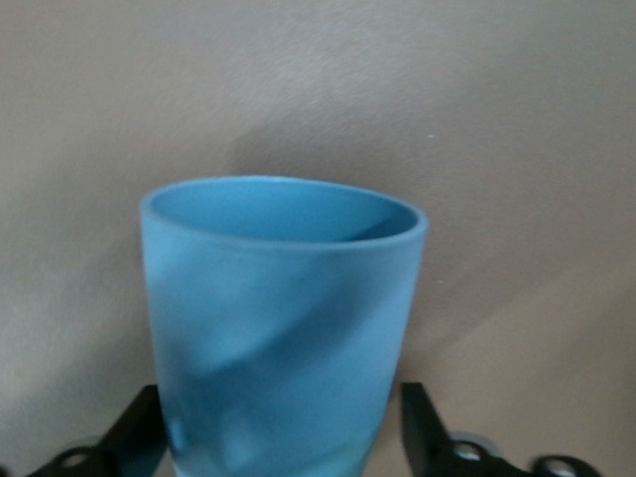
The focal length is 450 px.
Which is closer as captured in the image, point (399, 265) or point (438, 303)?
point (399, 265)

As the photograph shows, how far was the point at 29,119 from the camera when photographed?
5.95 inches

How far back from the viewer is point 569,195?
178 mm

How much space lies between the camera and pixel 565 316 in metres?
0.19

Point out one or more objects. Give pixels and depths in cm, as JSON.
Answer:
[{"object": "cup", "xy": [276, 335], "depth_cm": 10.9}]

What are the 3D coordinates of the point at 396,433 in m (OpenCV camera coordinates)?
(0.034, 0.084, 0.194)

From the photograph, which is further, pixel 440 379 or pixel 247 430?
pixel 440 379

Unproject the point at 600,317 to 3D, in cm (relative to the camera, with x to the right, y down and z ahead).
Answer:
(12.1, 3.4, 19.1)

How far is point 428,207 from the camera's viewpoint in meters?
0.17

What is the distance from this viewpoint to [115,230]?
0.16m

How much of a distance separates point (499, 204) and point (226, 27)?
0.12 m

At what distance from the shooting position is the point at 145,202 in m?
0.14

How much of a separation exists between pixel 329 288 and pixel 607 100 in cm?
14.2

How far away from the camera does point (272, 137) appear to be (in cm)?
16.1

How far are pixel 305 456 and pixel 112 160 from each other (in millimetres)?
117

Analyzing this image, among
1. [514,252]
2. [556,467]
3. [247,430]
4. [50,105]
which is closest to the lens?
[556,467]

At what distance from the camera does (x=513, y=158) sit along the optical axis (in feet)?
0.56

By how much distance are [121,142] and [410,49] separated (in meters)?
0.11
